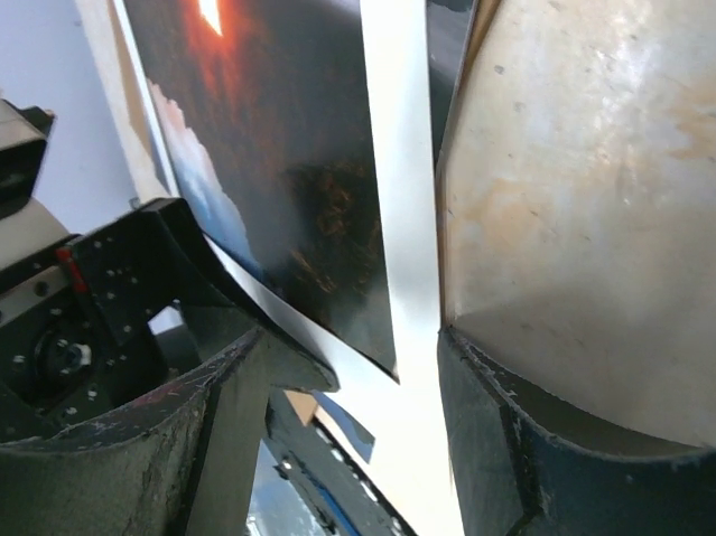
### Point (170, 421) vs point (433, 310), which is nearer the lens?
point (170, 421)

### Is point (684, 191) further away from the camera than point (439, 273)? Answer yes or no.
no

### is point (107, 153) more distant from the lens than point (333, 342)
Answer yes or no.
yes

